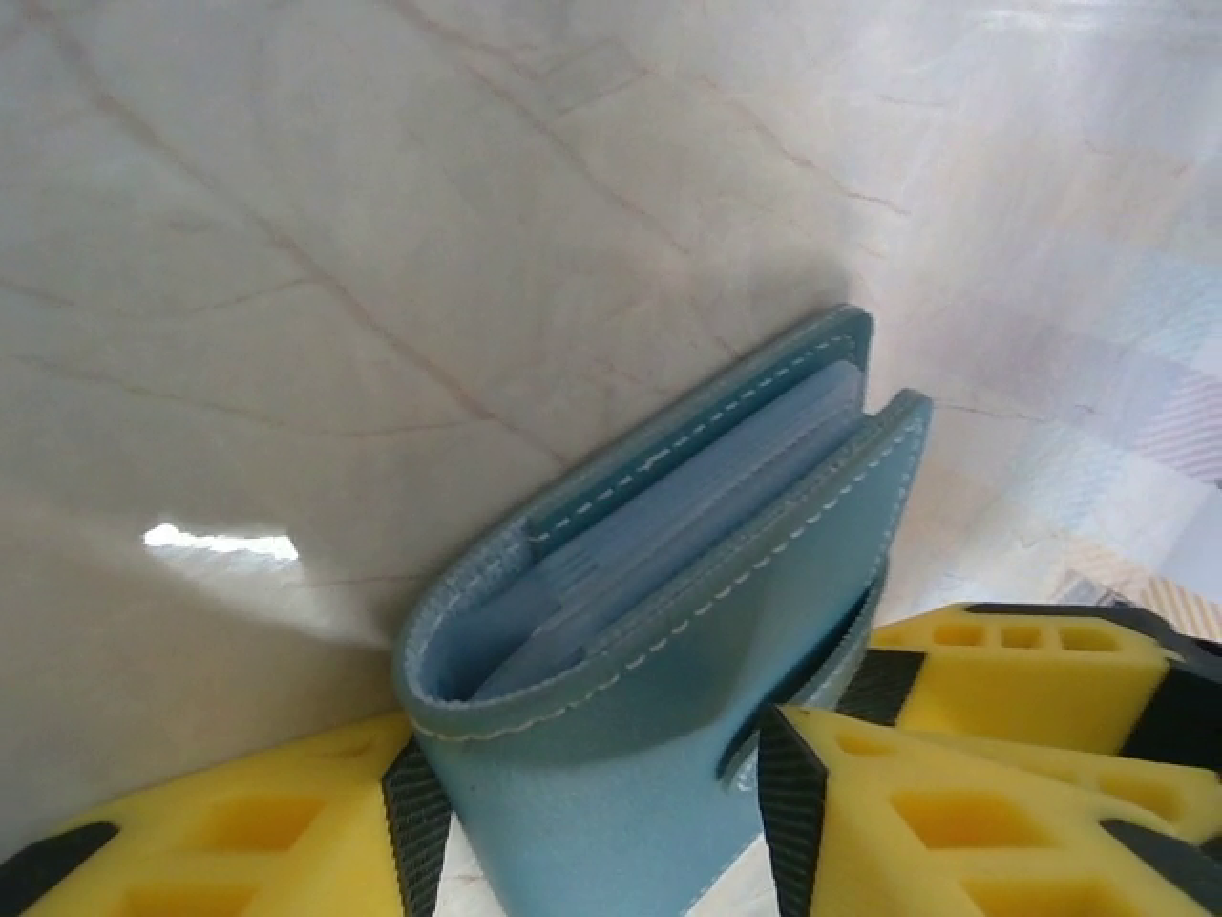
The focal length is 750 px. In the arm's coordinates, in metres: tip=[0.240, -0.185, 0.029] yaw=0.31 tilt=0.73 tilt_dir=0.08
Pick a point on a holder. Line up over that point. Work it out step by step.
Holder: pixel (631, 667)
Spot straight below the gripper: (606, 744)
Gap right in the picture ≈ -0.002 m
Gap up in the picture ≈ 0.022 m
Picture right, in the arm's axes = (cos(yaw), sin(yaw)) = (cos(0.31), sin(0.31)) = (0.952, 0.305)
Picture up, in the arm's axes = (-sin(yaw), cos(yaw)) = (-0.305, 0.952)
Move = gap right × picture right + gap up × picture up = -0.002 × (0.952, 0.305) + 0.022 × (-0.305, 0.952) = (-0.009, 0.020) m
Goal = tip + move = (0.240, -0.185) + (-0.009, 0.020) = (0.231, -0.165) m
Length of the move = √((-0.009)² + 0.020²) = 0.022 m
Lined up before moving (within 0.02 m)? 0.022 ≥ 0.02, so no
